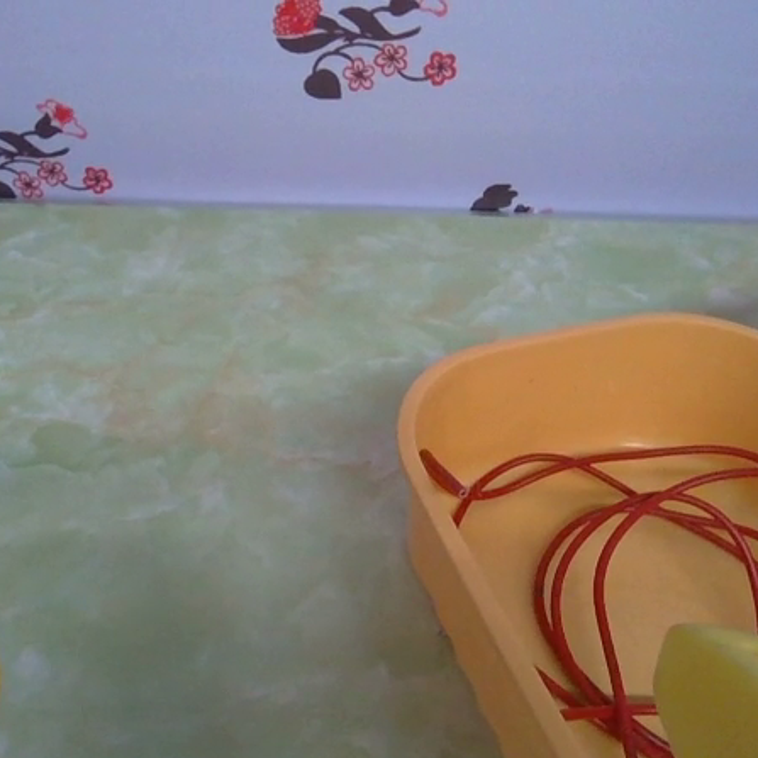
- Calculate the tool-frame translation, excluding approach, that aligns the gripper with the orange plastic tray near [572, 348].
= right 9.1 centimeters; down 2.9 centimeters
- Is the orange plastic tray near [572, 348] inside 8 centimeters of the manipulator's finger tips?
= no
